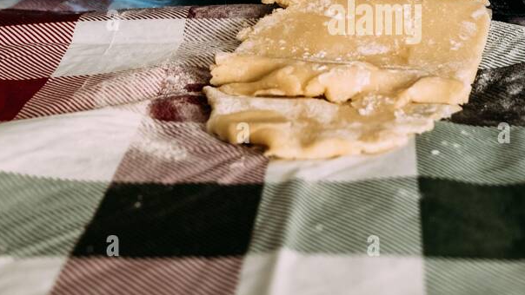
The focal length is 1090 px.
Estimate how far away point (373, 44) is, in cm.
45.9
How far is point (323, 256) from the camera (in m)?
0.34
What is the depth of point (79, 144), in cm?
38.9
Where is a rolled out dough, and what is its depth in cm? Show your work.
Position in the image: (345, 70)
Edges: (209, 101), (488, 34)
Span in the image = √((488 − 209)² + (101 − 34)²) = 287 px
Actual span ≈ 11.4 cm
Depth = focal length × actual span / span in the image = 1090 × 11.4 / 287 = 43.3 cm
